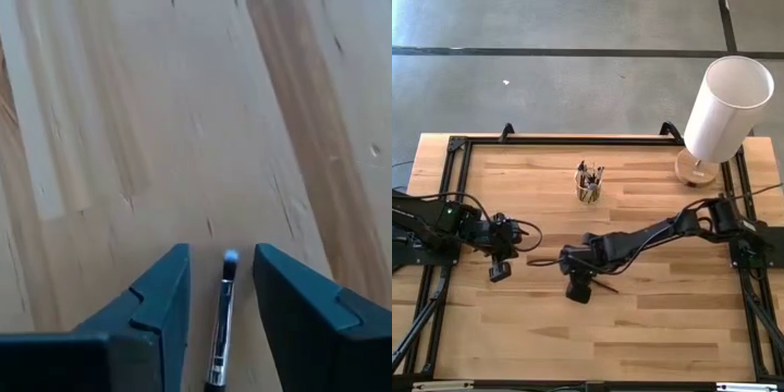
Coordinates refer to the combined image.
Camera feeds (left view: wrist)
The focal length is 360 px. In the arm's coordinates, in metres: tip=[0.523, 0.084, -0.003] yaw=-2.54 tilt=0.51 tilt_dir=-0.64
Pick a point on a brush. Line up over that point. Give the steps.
Brush: pixel (222, 316)
Going straight down, the gripper lands at: (229, 257)
Gap right in the picture ≈ -0.002 m
Gap up in the picture ≈ -0.017 m
Picture right, in the arm's axes = (cos(yaw), sin(yaw)) = (cos(-2.54), sin(-2.54)) = (-0.824, -0.566)
Picture up, in the arm's axes = (-sin(yaw), cos(yaw)) = (0.566, -0.824)
Move = gap right × picture right + gap up × picture up = -0.002 × (-0.824, -0.566) + (-0.017) × (0.566, -0.824) = (-0.008, 0.015) m
New position = tip + move = (0.523, 0.084) + (-0.008, 0.015) = (0.515, 0.099) m
Distance to move = √((-0.008)² + 0.015²) = 0.017 m
Already lined up (within 0.02 m)? 0.017 < 0.02, so yes
